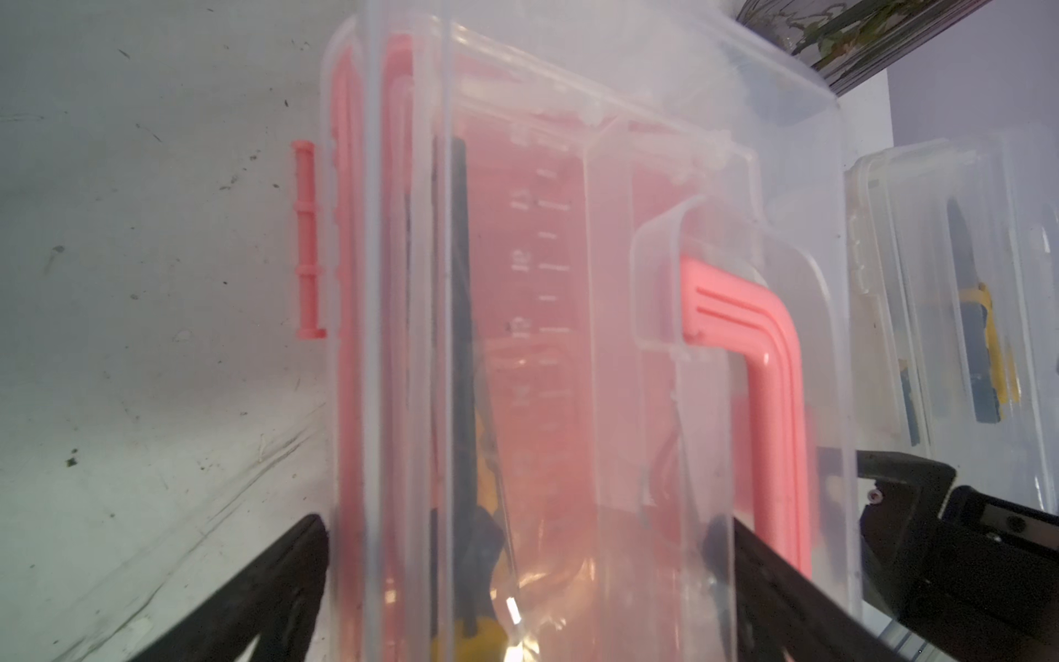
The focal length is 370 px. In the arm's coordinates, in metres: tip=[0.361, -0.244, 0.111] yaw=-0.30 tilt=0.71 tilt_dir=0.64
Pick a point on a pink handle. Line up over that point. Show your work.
Pink handle: at (737, 318)
Spot straight below the gripper: (434, 454)
Offset right in the image: about 0.038 m
Offset up in the image: about 0.052 m
Image right, in the arm's axes = (cos(yaw), sin(yaw)) = (cos(-0.30), sin(-0.30)) = (0.955, -0.296)
Image up, in the arm's axes = (-sin(yaw), cos(yaw)) = (0.296, 0.955)
Move = offset right * image right + offset up * image up = 0.038 * (0.955, -0.296) + 0.052 * (0.296, 0.955) = (0.052, 0.038) m
New position = tip + move = (0.361, -0.244) + (0.052, 0.038) = (0.413, -0.206) m
Length of the move = sqrt(0.052^2 + 0.038^2) = 0.064 m
Lined up already (within 0.02 m)? 0.064 >= 0.02, so no
